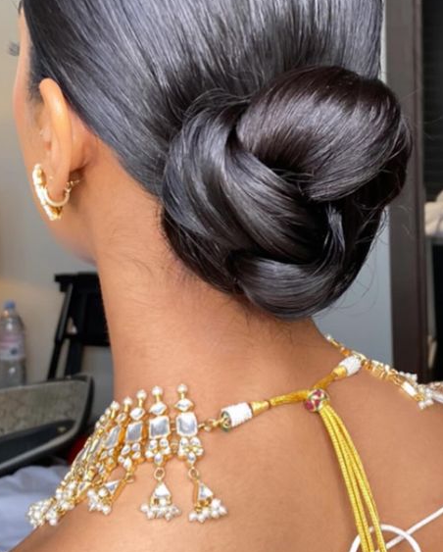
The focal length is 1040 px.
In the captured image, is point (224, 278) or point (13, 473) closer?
point (224, 278)

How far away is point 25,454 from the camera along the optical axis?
2471 mm

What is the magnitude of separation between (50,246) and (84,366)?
0.38m

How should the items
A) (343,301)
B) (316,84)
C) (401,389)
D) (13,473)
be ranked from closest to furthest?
(316,84), (401,389), (13,473), (343,301)

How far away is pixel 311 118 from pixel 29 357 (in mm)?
2723

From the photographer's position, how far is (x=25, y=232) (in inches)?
123

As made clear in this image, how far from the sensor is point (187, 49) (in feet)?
1.84

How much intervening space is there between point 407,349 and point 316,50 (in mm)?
2388

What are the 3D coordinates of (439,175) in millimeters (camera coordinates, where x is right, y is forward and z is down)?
(892, 4229, -413)

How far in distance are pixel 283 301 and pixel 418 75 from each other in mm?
2330

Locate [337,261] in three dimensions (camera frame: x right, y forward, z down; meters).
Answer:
(0.07, 0.60, -0.01)

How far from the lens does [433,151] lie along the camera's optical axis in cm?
423

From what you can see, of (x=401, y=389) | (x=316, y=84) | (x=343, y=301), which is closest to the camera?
(x=316, y=84)

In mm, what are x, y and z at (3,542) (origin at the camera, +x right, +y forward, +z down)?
(-399, 1912, 488)

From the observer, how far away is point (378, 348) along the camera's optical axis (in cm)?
294

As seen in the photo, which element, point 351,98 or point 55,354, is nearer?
point 351,98

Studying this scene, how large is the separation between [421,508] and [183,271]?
23 cm

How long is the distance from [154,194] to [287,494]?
19 centimetres

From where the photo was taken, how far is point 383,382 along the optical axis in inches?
27.5

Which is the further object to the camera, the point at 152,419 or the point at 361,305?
the point at 361,305

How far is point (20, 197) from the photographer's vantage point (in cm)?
310

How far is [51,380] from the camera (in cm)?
278

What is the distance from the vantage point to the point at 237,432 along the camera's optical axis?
592 millimetres
